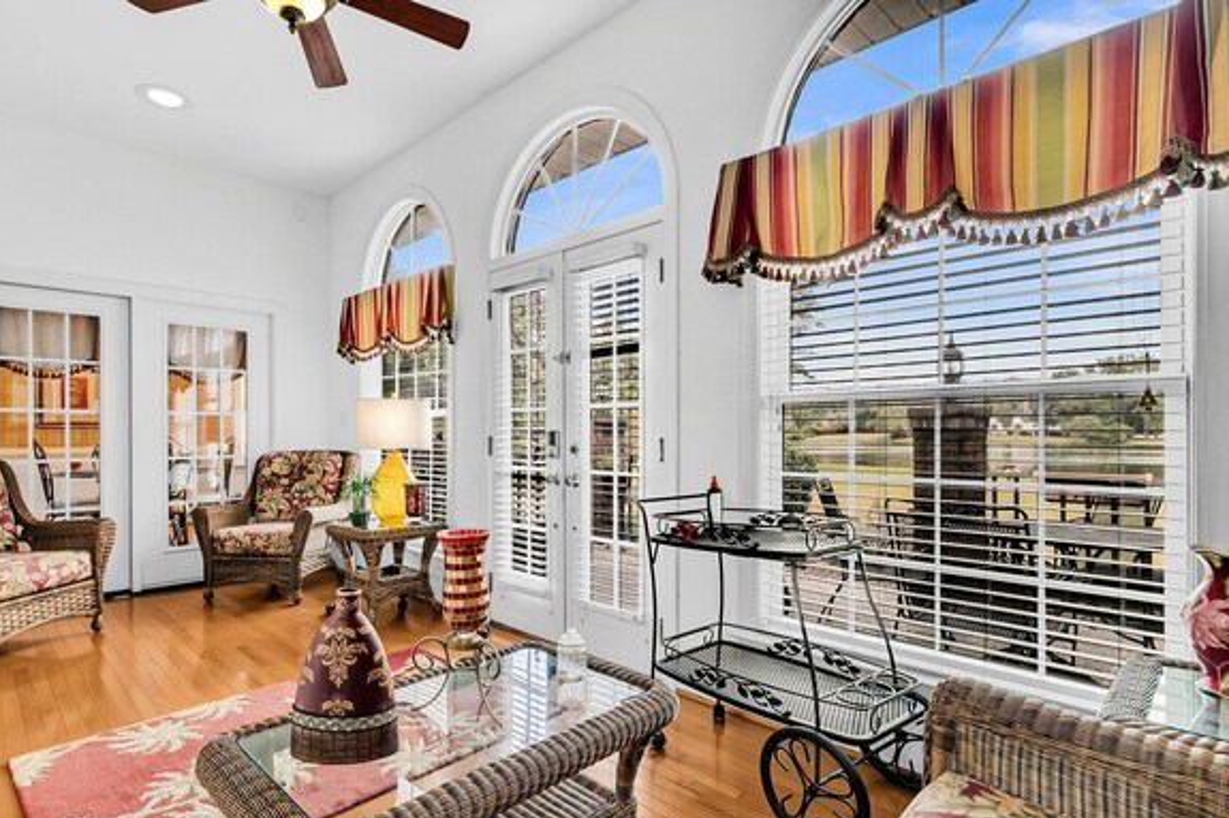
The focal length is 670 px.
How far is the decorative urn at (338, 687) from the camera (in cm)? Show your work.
Edge pixels: (342, 587), (342, 765)
True size ≈ 38.0 cm
Size in pixels = 765 − 587 = 178 px
Distance = focal length × true size ÷ size in pixels = 670 × 38.0 ÷ 178 = 143.0 cm
